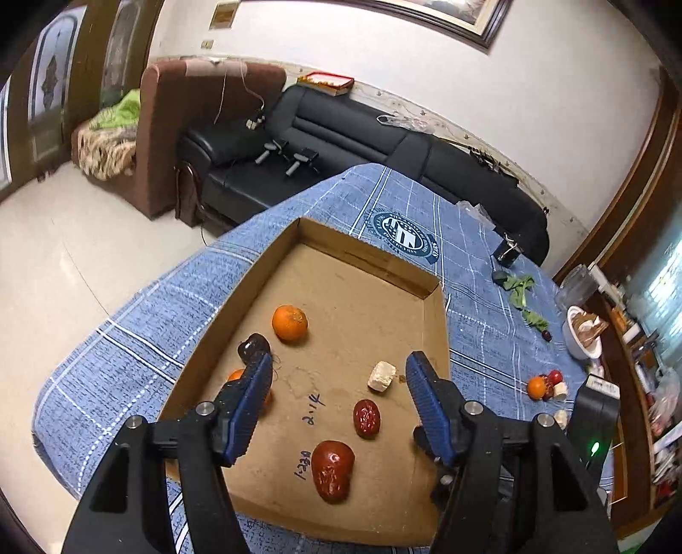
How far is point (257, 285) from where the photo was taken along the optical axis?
256mm

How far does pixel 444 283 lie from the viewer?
406 millimetres

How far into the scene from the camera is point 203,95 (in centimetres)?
95.3

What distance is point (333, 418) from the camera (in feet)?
0.649

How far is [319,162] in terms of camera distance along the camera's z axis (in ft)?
4.273

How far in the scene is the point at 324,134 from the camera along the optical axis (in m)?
1.302

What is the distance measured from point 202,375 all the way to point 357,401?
0.435ft

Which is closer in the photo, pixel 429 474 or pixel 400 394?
pixel 429 474

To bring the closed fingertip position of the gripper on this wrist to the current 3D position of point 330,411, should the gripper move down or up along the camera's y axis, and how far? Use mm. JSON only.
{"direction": "down", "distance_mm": 69}

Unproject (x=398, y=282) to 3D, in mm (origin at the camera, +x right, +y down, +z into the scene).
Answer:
(77, -6, 339)

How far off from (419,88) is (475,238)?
1235 mm

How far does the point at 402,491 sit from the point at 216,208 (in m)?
1.300

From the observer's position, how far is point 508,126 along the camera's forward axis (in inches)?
43.39

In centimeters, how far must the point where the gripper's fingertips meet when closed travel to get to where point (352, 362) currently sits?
11.9

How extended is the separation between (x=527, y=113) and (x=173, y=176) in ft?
6.928

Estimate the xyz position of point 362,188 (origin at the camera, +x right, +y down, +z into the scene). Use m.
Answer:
(0.048, -0.211, 0.530)

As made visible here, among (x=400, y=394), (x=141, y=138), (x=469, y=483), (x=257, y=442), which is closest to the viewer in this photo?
(x=469, y=483)

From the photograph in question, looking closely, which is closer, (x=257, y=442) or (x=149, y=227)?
(x=257, y=442)

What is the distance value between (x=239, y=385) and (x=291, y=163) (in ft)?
4.462

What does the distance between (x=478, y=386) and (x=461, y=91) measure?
5.306ft

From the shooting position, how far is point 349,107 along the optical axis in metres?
1.236

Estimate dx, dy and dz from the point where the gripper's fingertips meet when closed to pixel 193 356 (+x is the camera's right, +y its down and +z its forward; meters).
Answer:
(-0.102, 0.014, 0.029)

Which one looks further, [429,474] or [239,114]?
[239,114]

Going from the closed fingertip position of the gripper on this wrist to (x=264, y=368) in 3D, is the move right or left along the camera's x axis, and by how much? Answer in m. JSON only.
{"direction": "left", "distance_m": 0.034}

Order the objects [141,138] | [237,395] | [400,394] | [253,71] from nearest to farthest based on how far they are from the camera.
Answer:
[237,395] < [400,394] < [141,138] < [253,71]

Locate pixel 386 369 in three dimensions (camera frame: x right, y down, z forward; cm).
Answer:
(4.2, 7.4, 22.6)

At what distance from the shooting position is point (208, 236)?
1.336 metres
